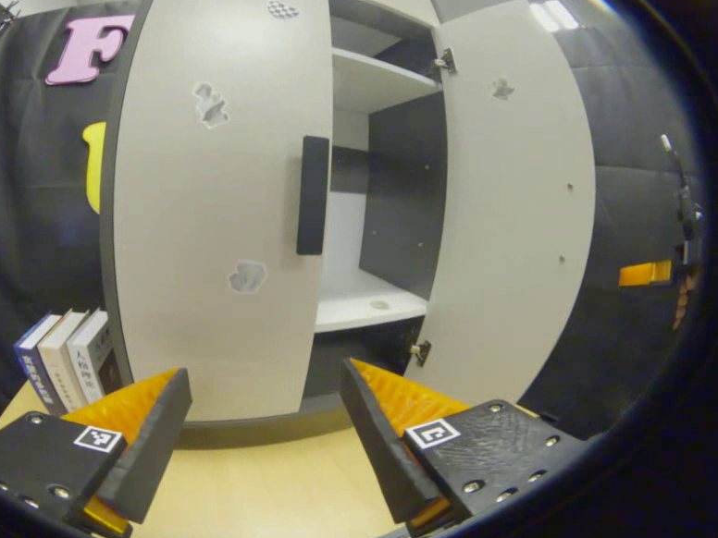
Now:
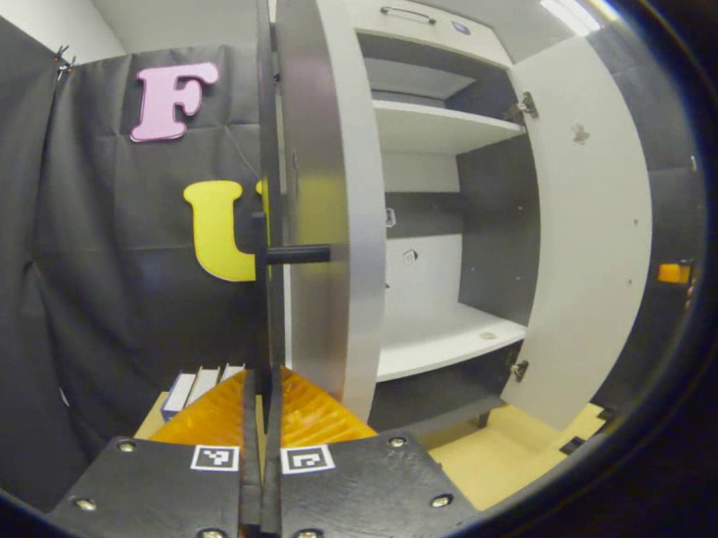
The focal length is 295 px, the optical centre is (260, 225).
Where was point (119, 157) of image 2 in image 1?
[31, 99]
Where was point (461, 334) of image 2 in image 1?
[348, 299]
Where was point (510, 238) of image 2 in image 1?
[414, 199]
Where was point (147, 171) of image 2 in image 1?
[54, 112]
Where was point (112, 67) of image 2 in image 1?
[48, 19]
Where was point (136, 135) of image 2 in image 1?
[51, 79]
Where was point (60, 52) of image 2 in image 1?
[9, 6]
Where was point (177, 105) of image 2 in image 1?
[95, 52]
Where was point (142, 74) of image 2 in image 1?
[71, 24]
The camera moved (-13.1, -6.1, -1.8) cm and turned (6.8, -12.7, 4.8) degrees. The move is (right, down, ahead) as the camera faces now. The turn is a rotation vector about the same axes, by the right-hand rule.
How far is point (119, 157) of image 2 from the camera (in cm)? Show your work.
Same point in image 1: (31, 99)
Lens distortion: too large to triangulate
Depth: about 80.0 cm
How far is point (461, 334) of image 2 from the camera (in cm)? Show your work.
Same point in image 1: (348, 299)
Lens distortion: too large to triangulate
Depth: about 46.6 cm
